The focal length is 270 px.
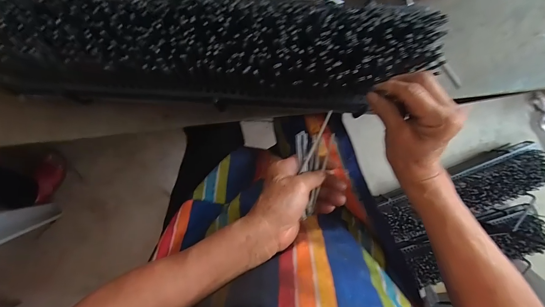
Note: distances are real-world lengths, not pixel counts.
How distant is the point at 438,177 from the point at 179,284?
0.29m

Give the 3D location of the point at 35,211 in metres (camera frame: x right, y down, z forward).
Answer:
(-0.756, 0.183, 0.850)

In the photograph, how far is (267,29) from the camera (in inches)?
13.28

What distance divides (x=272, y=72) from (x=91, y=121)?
32.1 centimetres

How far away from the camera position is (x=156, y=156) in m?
0.87

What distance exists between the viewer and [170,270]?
26.1 centimetres

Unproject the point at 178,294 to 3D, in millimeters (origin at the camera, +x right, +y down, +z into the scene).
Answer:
(-89, 132, 259)

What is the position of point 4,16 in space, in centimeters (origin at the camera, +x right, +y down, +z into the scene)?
(-33.9, -17.3, 32.7)

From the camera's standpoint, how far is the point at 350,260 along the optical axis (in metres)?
0.30

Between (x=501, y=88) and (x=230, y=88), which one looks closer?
(x=230, y=88)

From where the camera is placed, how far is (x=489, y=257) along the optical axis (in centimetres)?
29.4

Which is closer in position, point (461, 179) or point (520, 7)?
point (520, 7)

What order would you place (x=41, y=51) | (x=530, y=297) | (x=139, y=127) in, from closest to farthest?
(x=530, y=297) → (x=41, y=51) → (x=139, y=127)

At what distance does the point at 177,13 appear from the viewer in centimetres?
33.3

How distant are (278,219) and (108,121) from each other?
0.35m

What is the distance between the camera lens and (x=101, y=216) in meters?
0.94

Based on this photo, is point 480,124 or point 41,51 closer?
point 41,51

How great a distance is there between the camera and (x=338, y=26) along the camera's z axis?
345 mm

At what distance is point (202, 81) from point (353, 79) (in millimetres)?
198

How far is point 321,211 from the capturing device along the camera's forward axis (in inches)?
13.79

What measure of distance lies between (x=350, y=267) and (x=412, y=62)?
10.23 inches

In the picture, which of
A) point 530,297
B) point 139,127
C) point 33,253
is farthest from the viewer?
point 33,253

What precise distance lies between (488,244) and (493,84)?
0.997ft
